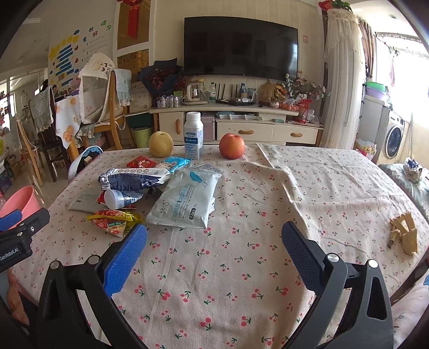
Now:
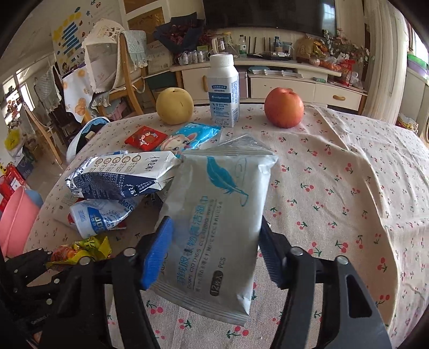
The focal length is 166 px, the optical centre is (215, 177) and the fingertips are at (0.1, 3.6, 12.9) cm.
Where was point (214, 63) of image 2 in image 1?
[188, 118]
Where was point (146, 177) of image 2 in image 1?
[156, 176]
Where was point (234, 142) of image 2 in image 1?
[198, 167]
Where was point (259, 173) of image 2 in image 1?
[212, 178]
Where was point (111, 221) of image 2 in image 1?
[134, 198]
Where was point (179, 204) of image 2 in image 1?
[174, 186]
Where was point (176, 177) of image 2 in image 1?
[170, 177]
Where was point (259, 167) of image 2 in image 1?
[212, 176]
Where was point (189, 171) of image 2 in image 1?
[180, 175]
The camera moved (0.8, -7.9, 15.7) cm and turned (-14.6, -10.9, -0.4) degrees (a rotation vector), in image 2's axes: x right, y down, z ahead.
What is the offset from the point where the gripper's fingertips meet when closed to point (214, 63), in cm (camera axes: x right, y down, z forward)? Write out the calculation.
Same point in image 1: (188, 118)
Lens distortion: too large to triangulate
Estimated depth ≈ 22.4 cm
Right of the camera ≈ -0.2 cm
Down from the camera ≈ -18.8 cm
From the fingertips = (right, down, depth) - fingertips = (-0.2, -18.8, 22.4) - (0.1, 3.6, 12.9) = (-0.3, -22.4, 9.5) cm
Would closing now pinch that exact spot? no
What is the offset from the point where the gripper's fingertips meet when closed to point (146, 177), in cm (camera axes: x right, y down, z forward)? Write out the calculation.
Same point in image 1: (156, 176)
Lens distortion: small
Corrected for the turn = (156, 176) rotated by (14.6, 10.9, 0.4) degrees = (189, 133)
Disparity in y = 133 - 177 = -44 px
Pixels from centre = 133 - 177 = -44 px
Depth = (focal length * move down - pixels from centre * move ahead) / disparity = (166 * (-7.9) - (-44) * 15.7) / (-44) = (-1311.4 - (-690.8)) / (-44) = -620.6 / (-44) = 14.1 cm
Right of the camera ≈ -6.2 cm
Down from the camera ≈ 0.0 cm
From the fingertips = (right, down, depth) - fingertips = (-6.2, 0.0, 14.1) - (0.1, 3.6, 12.9) = (-6.3, -3.6, 1.2) cm
Would closing now pinch that exact spot? no
